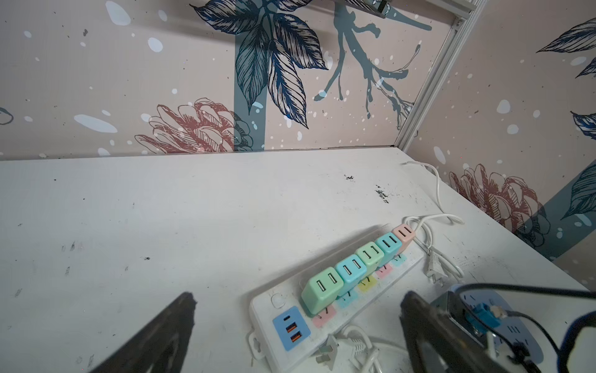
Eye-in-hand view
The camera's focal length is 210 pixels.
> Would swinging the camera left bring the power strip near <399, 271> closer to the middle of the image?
no
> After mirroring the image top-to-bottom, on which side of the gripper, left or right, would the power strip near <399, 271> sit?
right
